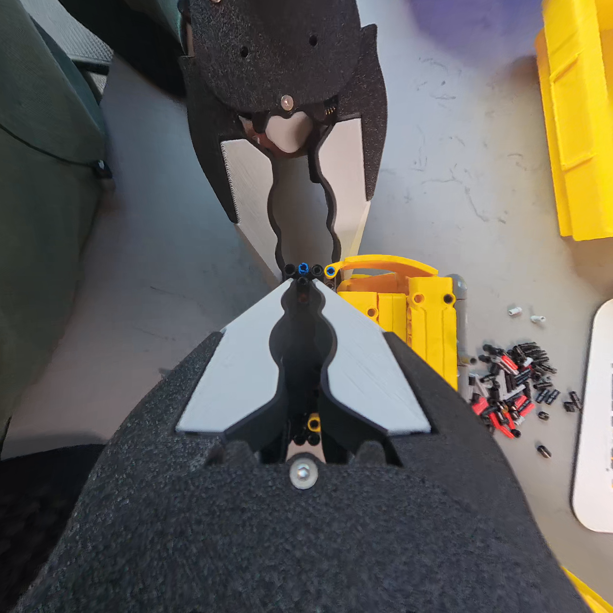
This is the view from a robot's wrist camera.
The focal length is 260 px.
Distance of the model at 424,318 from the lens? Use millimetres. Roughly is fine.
Around 142 mm
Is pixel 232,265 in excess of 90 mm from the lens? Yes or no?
Yes
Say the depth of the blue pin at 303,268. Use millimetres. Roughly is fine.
Around 154 mm
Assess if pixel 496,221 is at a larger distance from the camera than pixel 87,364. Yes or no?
Yes
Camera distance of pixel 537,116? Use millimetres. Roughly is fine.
Around 249 mm
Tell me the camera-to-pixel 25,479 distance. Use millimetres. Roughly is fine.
Around 189 mm
